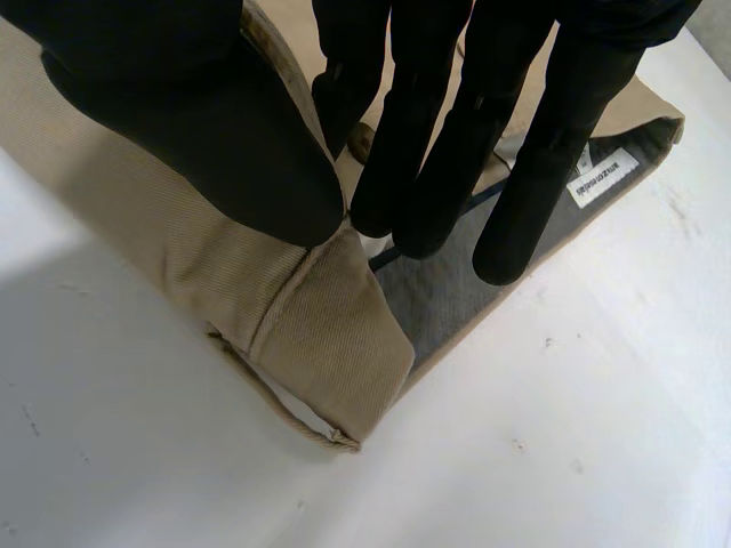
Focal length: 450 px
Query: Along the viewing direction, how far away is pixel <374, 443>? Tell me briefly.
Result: I'd say 0.16 m.
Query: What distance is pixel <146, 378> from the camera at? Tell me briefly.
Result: I'd say 0.13 m.
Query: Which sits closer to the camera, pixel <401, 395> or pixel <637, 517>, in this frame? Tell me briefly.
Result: Pixel <401, 395>, I think.
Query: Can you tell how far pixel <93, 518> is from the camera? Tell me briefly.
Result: It's about 0.11 m away.
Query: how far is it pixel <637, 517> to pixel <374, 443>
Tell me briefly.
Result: Roughly 0.14 m.
